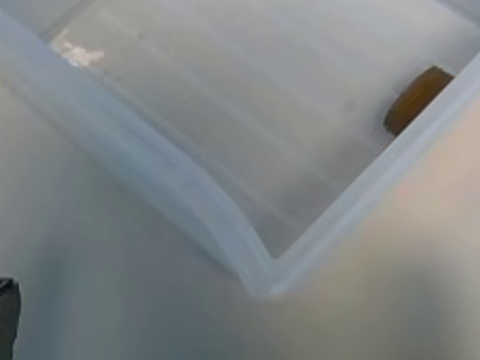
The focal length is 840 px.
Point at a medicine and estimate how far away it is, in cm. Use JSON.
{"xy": [432, 81], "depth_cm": 17.8}
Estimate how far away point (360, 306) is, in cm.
16.2
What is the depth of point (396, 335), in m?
0.159
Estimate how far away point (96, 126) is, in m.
0.185
